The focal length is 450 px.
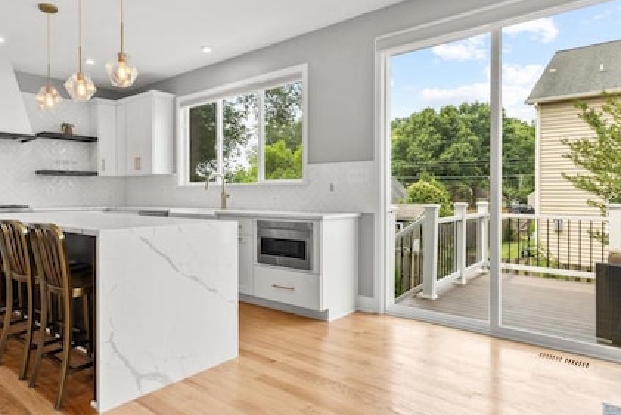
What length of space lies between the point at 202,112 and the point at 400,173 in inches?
106

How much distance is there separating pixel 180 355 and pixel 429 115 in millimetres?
2682

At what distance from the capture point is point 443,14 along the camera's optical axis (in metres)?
3.56

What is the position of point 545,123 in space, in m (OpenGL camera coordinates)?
(1.56, 0.58, -3.29)

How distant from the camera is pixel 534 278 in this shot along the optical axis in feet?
11.2

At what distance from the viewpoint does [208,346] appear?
2.60 m

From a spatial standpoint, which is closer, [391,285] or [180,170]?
[391,285]

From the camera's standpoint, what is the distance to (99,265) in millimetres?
1987

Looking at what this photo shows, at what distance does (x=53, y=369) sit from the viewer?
8.12 feet

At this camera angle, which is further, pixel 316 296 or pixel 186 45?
pixel 186 45

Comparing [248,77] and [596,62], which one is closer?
[596,62]

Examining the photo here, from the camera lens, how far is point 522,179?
336 centimetres

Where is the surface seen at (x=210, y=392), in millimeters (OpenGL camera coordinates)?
(-532, -961, -2302)

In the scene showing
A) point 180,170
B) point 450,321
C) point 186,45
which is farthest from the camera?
point 180,170

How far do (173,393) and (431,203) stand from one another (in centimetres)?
256

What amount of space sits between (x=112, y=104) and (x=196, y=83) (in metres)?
1.43

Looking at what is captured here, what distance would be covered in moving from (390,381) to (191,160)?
3913 millimetres

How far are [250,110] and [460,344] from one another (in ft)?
10.2

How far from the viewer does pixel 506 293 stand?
11.4 ft

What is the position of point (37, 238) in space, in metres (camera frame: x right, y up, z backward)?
(-1.42, -0.16, -2.14)

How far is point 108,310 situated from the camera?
204 cm

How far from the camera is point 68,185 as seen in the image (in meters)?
5.74

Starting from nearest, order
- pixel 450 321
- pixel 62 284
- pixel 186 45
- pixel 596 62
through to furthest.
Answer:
pixel 62 284 → pixel 596 62 → pixel 450 321 → pixel 186 45
